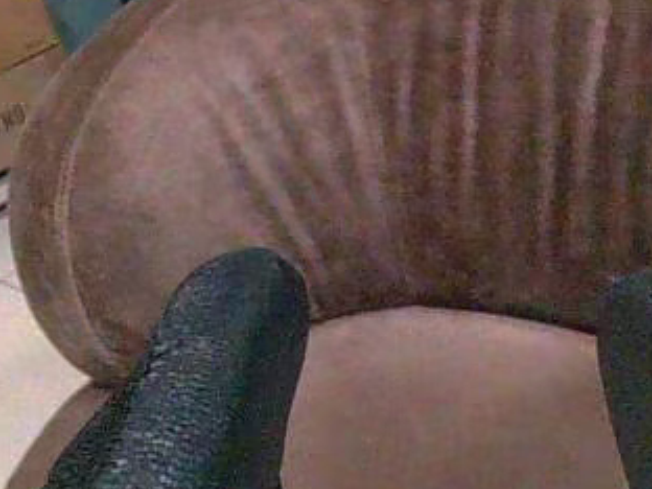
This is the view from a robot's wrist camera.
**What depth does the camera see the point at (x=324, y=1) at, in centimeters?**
69.8 cm.

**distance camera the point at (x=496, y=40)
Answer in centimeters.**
65.5 cm.

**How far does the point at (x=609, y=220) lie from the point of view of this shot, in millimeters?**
636 mm.

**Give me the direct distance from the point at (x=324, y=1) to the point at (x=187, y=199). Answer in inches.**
7.8 in.

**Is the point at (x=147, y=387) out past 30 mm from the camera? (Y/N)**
Y.

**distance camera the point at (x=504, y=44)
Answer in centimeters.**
65.2 cm.

